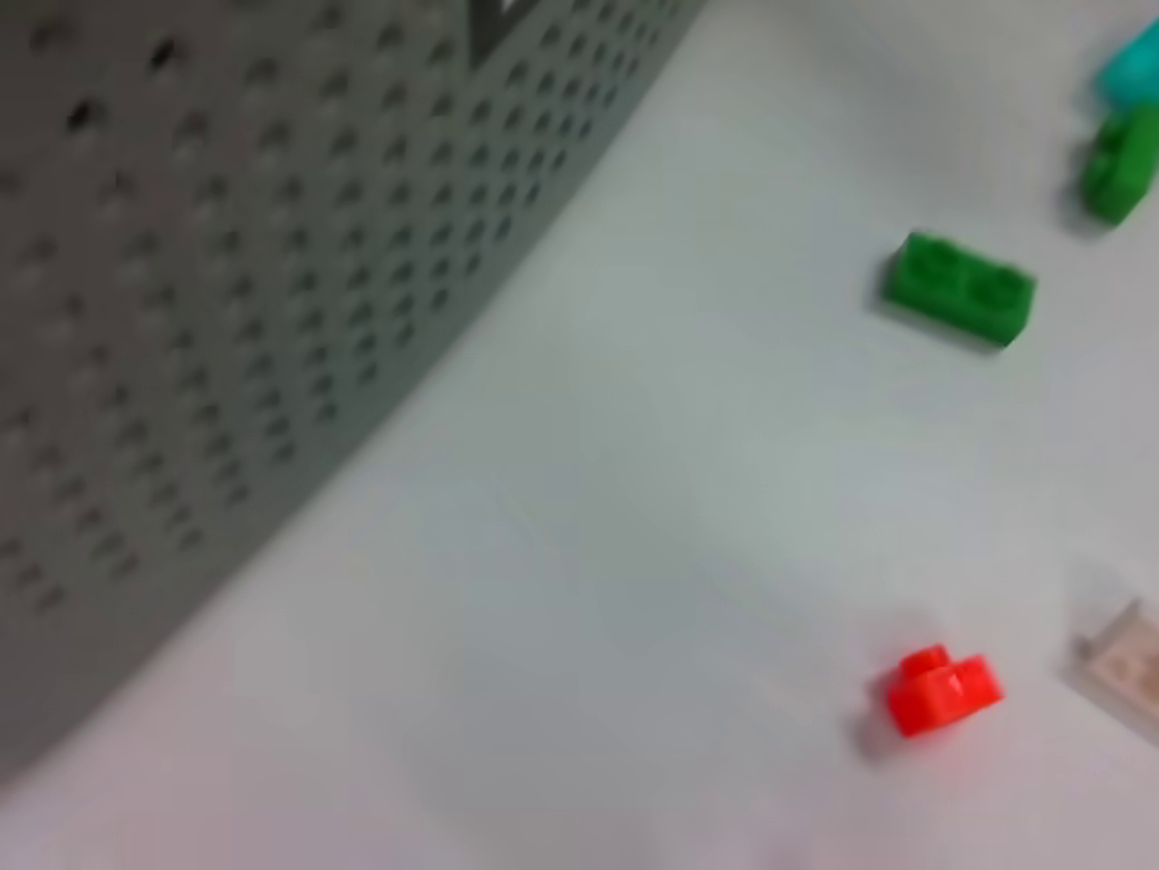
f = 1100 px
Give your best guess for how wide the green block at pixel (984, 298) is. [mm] ~17 mm
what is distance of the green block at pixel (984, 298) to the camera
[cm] ~25.5 cm
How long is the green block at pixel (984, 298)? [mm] ~32 mm
